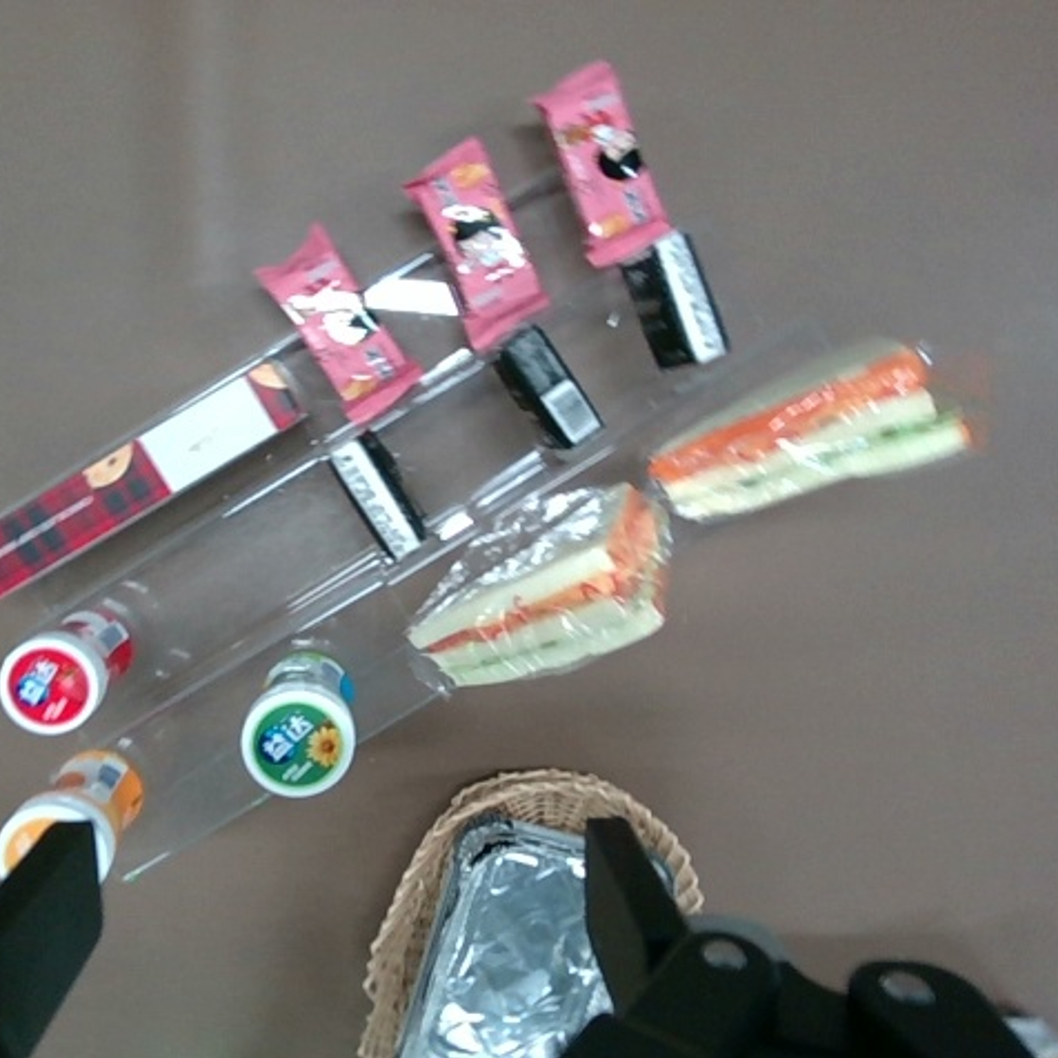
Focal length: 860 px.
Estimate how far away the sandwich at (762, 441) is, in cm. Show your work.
Physical size ≈ 14.3 cm
Endpoints: (650, 473), (933, 395)
Apparent size = √((933 − 650)² + (473 − 395)²) = 294 px
Depth = focal length × physical size / apparent size = 860 × 14.3 / 294 = 41.8 cm
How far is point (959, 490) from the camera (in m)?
0.653
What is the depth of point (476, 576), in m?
0.491
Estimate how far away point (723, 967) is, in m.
0.093
